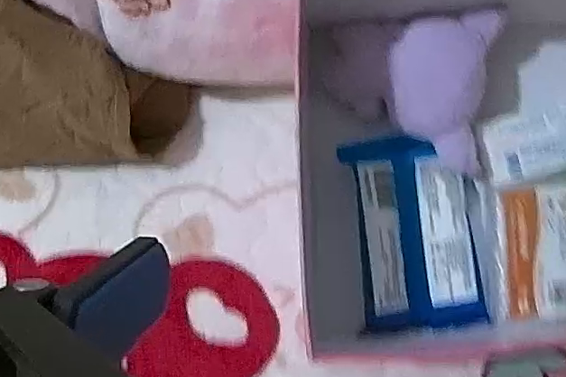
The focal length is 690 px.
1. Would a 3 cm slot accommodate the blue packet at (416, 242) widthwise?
no
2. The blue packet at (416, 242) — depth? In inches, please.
Around 16 in.
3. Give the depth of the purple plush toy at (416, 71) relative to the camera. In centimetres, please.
Approximately 43 cm.
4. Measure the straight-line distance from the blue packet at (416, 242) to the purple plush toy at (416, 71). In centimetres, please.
Roughly 11 cm.
